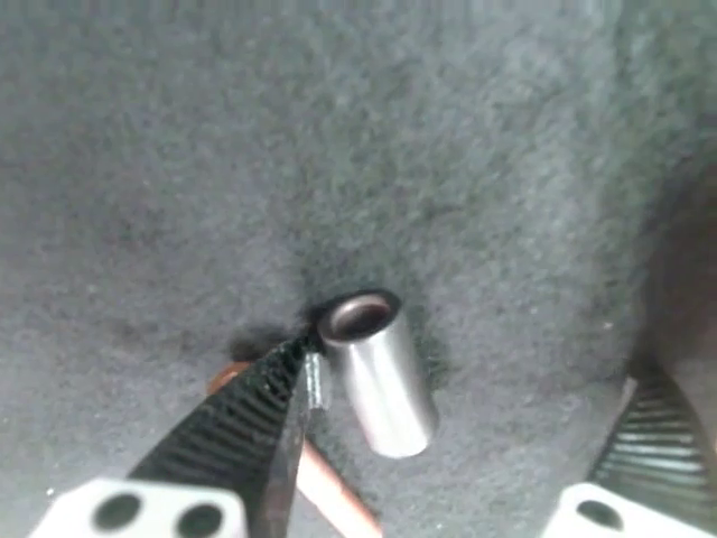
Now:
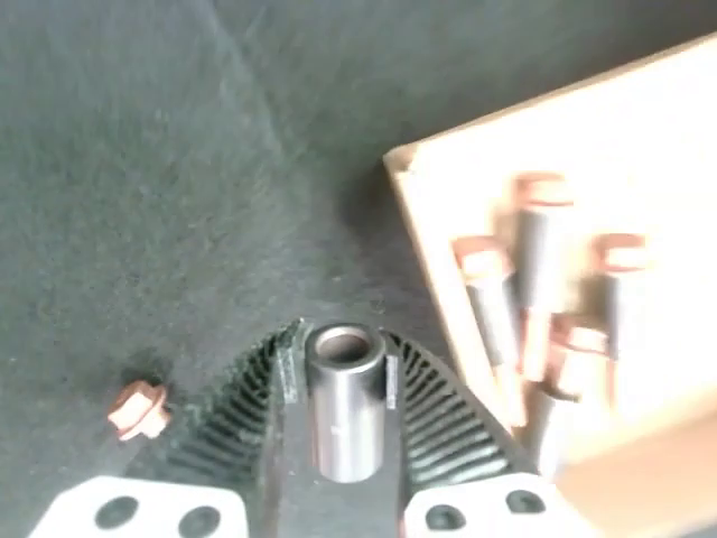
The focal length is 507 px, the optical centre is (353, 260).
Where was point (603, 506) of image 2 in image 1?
out of view
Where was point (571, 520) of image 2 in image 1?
on the gripper
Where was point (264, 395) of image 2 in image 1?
on the gripper
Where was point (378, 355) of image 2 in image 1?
moved
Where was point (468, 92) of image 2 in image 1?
out of view
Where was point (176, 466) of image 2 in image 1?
on the gripper
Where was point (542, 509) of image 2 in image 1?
on the gripper
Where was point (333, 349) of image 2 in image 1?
moved
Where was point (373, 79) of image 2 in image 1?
out of view
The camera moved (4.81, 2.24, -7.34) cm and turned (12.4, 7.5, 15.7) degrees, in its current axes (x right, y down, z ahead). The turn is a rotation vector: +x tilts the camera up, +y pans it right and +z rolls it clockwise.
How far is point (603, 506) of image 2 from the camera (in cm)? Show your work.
In image 1: out of view, so can't triangulate
Depth ≈ 21.1 cm
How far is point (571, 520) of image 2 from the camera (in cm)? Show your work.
In image 1: it moves with the camera, so can't triangulate
Depth ≈ 7.6 cm
